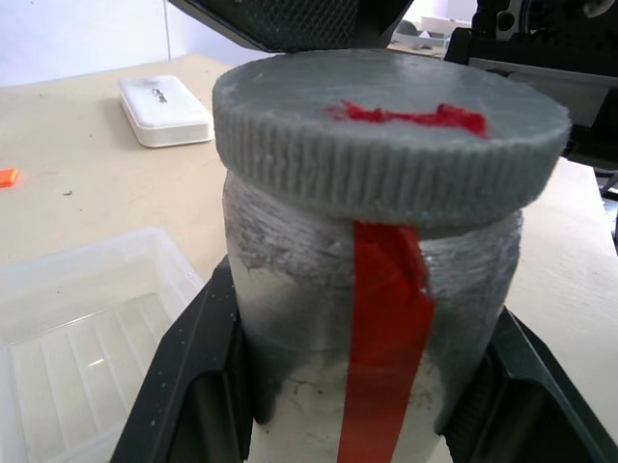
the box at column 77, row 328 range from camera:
22.7 centimeters
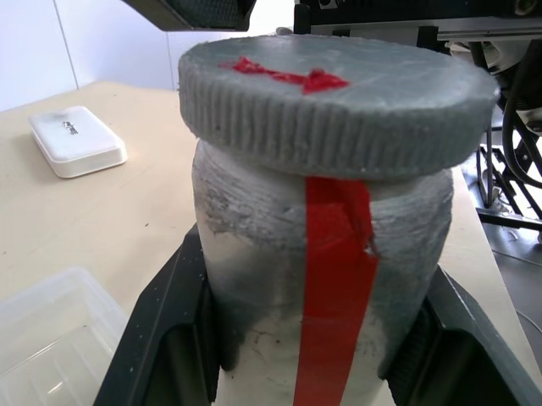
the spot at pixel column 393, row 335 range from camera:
6.1 centimeters
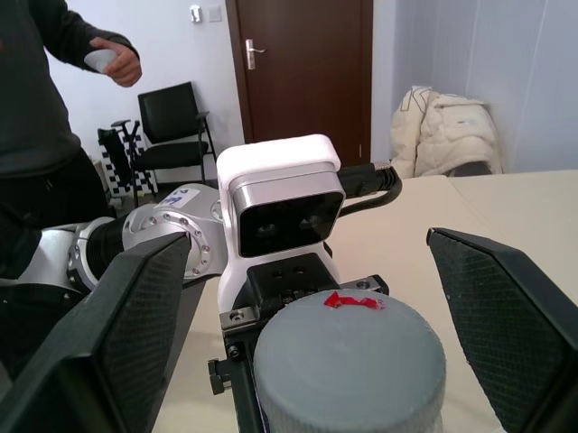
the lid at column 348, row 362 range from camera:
7.9 centimeters
